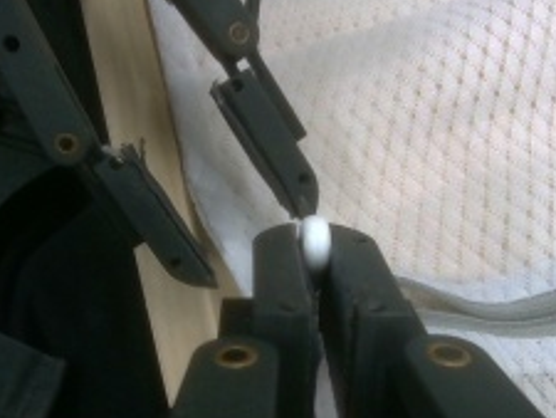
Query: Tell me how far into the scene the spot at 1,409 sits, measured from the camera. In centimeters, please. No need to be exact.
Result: Approximately 18 cm.
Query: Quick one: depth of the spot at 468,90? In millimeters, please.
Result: Approximately 176 mm.
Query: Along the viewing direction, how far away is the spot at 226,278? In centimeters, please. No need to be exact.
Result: Approximately 16 cm.
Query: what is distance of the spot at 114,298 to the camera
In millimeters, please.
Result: Approximately 204 mm.
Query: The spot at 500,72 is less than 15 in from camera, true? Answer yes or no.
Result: Yes.
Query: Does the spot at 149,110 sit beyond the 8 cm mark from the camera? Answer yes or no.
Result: Yes.
